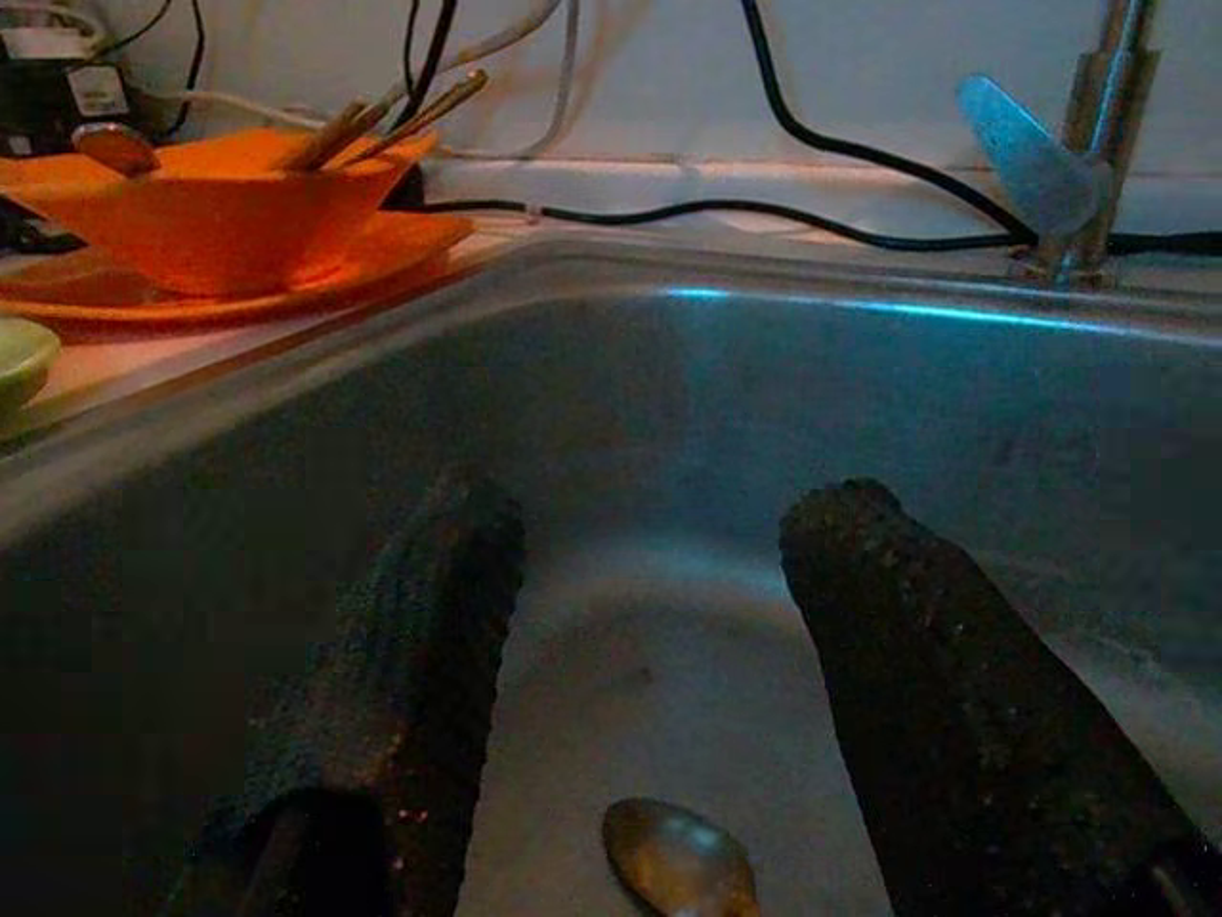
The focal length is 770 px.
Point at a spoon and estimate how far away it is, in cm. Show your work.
Location: (676, 860)
Endpoints: (606, 856), (747, 856)
Span in the image = 747 - 606 = 141 px
Actual span ≈ 5.3 cm
Depth = focal length × actual span / span in the image = 770 × 5.3 / 141 = 28.9 cm
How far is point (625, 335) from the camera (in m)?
0.362
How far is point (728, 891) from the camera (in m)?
0.277
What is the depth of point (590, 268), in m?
0.382
